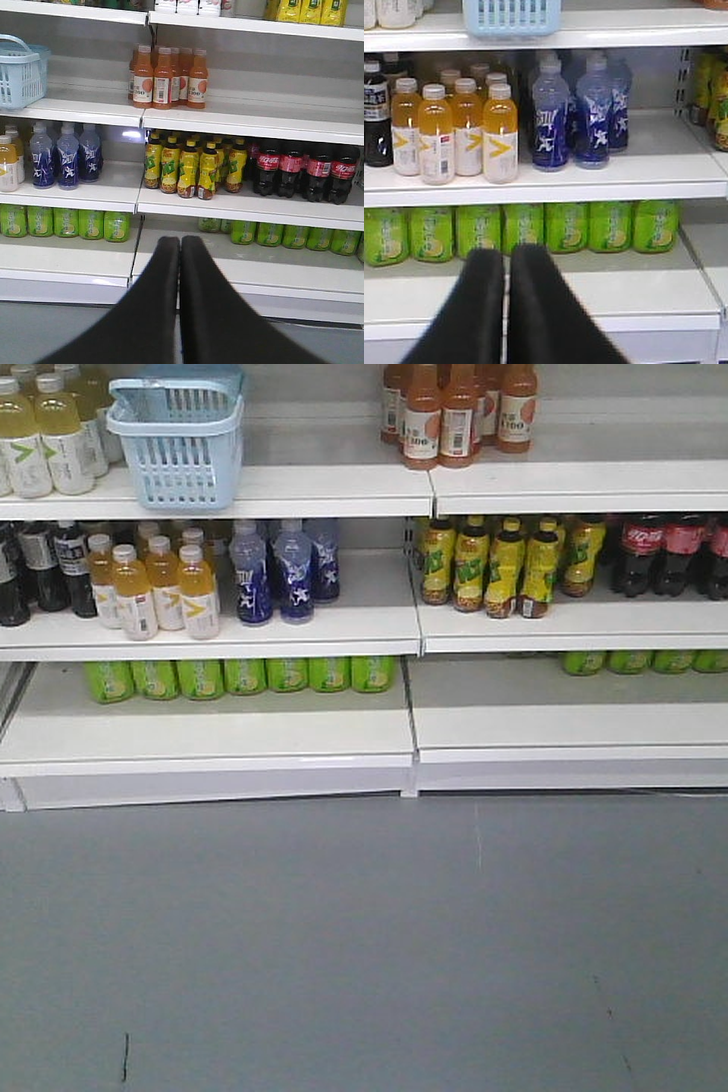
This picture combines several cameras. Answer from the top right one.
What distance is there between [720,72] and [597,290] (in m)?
0.513

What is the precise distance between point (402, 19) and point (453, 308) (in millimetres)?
1065

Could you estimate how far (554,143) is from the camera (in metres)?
1.282

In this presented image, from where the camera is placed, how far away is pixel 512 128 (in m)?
1.212

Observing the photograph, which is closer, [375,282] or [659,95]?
[375,282]

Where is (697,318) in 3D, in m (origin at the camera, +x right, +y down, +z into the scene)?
(0.293, 0.265, 1.351)

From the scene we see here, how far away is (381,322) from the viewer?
50.80 inches

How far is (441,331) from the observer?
8.9 centimetres

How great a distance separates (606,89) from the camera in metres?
1.260

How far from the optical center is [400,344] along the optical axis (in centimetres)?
131.4

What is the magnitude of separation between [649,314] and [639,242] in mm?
215

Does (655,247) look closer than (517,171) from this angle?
No

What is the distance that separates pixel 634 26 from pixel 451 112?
1.183 feet

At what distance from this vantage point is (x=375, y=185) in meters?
1.236

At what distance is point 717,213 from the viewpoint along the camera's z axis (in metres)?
1.670

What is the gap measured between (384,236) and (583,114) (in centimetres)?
49.7

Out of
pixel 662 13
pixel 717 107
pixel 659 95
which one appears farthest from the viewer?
pixel 659 95

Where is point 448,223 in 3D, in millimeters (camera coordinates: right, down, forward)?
(-210, 89, 1429)

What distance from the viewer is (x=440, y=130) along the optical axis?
1.187m

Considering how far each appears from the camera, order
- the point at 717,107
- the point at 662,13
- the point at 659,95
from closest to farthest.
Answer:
the point at 662,13 → the point at 717,107 → the point at 659,95

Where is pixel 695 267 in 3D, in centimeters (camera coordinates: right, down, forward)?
(32.0, 18.4, 148.6)

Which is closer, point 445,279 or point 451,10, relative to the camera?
point 451,10

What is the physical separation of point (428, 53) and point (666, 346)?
2.499 ft
